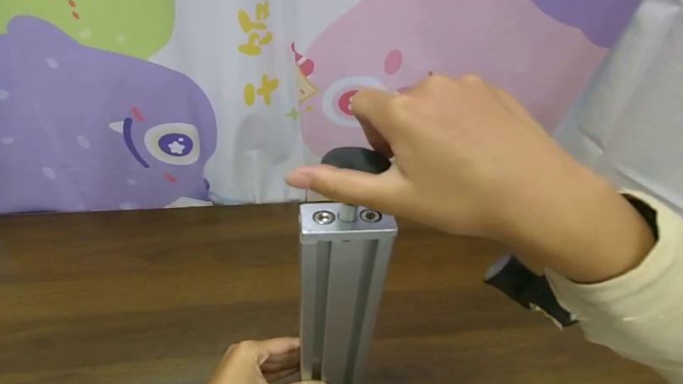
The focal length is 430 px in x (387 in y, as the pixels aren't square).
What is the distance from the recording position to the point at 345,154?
9.86 inches

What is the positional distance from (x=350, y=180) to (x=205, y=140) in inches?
18.03

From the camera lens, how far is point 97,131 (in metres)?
0.566

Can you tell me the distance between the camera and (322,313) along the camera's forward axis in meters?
0.322

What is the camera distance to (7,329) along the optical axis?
0.503 m

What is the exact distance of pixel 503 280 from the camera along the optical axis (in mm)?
254

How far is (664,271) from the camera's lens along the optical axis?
17.9cm

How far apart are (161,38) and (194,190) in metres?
0.276

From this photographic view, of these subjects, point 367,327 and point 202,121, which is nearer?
point 367,327

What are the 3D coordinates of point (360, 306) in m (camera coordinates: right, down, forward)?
(0.014, 0.095, 0.322)

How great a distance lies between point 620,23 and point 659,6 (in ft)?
0.138

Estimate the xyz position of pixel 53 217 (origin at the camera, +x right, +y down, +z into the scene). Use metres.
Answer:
(-0.459, 0.045, 0.673)

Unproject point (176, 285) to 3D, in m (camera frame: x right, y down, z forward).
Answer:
(-0.223, 0.140, 0.576)

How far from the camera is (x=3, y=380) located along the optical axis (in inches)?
17.98

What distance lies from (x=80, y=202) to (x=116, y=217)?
0.063 m

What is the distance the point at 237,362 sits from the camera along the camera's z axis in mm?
375

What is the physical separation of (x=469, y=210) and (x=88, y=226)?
0.653m

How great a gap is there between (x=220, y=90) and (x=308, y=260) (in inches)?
14.49

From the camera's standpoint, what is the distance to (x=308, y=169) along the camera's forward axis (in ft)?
0.710
